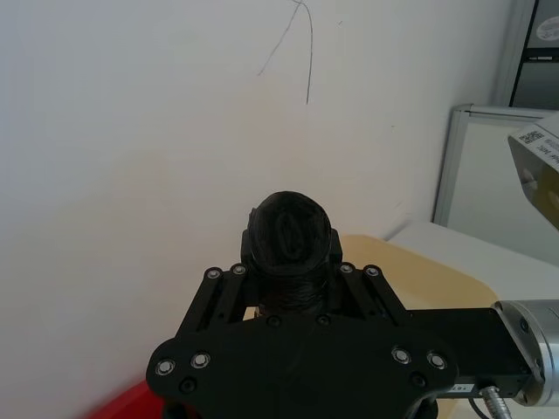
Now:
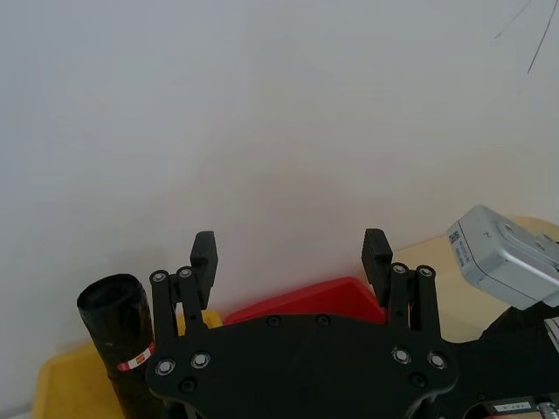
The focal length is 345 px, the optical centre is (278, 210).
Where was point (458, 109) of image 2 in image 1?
[242, 151]
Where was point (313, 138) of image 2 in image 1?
[40, 227]
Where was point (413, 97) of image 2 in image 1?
[179, 149]
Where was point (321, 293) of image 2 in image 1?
[124, 400]
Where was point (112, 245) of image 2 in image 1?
out of view
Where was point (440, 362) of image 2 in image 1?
on the gripper
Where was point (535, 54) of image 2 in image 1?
[310, 85]
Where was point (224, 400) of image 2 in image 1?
on the gripper
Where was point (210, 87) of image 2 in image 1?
out of view
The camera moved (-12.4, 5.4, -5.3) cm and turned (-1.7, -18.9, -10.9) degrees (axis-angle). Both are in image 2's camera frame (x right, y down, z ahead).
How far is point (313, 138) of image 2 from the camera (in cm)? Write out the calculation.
In image 1: (40, 227)
Lens distortion: small
With the camera's turn undone = (40, 227) rotated by (1.7, 18.9, 10.9) degrees = (182, 186)
Parallax in x = 182 - 313 = -131 px
Pixels from centre = 182 - 278 = -96 px
Depth = (focal length * move right - pixels from centre * move ahead) / parallax = (345 * (-12.4) - (-96) * (-5.3)) / (-131) = (-4278 - 508.8) / (-131) = -4786.8 / (-131) = 36.5 cm
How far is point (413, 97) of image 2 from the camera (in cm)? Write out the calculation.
In image 1: (179, 149)
Lens distortion: small
With the camera's turn undone = (179, 149) rotated by (1.7, 18.9, 10.9) degrees = (308, 134)
Parallax in x = 308 - 413 = -105 px
Pixels from centre = 308 - 278 = 30 px
Depth = (focal length * move right - pixels from centre * move ahead) / parallax = (345 * (-12.4) - 30 * (-5.3)) / (-105) = (-4278 - (-159)) / (-105) = -4119 / (-105) = 39.2 cm
